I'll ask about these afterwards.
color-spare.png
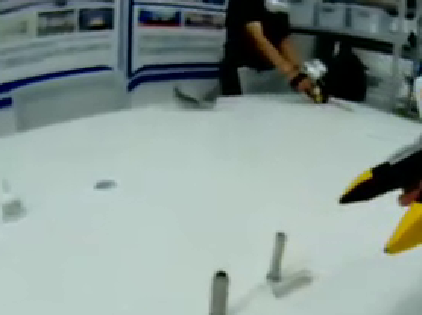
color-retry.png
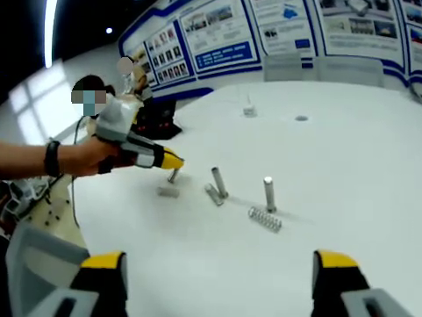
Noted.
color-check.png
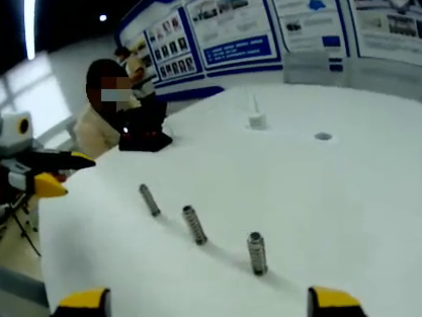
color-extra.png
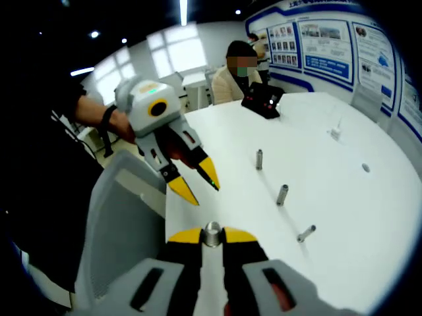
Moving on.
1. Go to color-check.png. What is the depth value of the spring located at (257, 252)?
About 178 millimetres.
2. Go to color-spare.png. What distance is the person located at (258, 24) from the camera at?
About 1452 millimetres.
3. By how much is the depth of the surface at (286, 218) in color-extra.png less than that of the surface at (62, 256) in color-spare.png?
130 millimetres.
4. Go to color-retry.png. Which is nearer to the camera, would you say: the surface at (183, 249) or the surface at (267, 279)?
The surface at (267, 279).
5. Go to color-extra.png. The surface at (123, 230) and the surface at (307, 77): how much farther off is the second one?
About 1586 millimetres.
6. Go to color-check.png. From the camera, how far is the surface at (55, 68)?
About 3153 millimetres.
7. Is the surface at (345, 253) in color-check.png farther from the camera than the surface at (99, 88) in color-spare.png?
No.
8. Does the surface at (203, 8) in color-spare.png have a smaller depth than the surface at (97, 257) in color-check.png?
No.
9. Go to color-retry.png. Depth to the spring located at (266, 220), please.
About 239 millimetres.
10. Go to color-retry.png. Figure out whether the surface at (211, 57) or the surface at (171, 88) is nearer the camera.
The surface at (211, 57).
